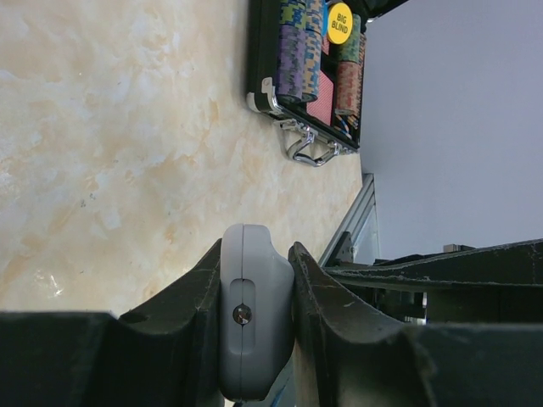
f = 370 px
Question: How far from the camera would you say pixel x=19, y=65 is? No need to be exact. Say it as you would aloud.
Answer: eighteen centimetres

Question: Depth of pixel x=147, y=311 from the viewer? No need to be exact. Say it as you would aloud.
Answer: eight centimetres

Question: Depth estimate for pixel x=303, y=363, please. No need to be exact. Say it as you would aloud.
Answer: nine centimetres

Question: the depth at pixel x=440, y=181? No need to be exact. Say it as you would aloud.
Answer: seventy-five centimetres

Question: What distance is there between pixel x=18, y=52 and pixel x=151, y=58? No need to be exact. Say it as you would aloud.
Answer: nine centimetres

